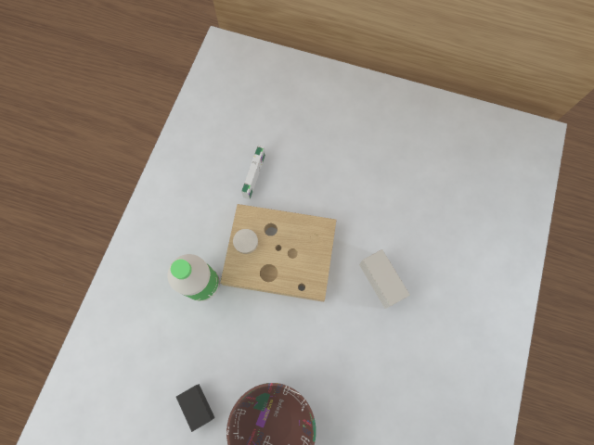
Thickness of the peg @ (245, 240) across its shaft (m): 0.046
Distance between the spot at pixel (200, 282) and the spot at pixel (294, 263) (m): 0.185
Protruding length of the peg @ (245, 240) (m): 0.012
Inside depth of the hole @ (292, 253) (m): 0.011
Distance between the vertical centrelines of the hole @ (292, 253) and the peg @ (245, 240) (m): 0.090
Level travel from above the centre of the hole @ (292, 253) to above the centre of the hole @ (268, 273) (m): 0.057
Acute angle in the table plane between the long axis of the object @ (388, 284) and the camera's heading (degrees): 28
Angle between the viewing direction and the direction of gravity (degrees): 16
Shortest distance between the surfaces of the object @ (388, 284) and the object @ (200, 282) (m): 0.269
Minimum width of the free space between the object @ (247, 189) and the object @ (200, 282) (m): 0.154
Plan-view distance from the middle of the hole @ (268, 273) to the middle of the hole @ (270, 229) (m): 0.084
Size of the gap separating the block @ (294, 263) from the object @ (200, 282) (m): 0.006
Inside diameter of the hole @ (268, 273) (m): 0.034
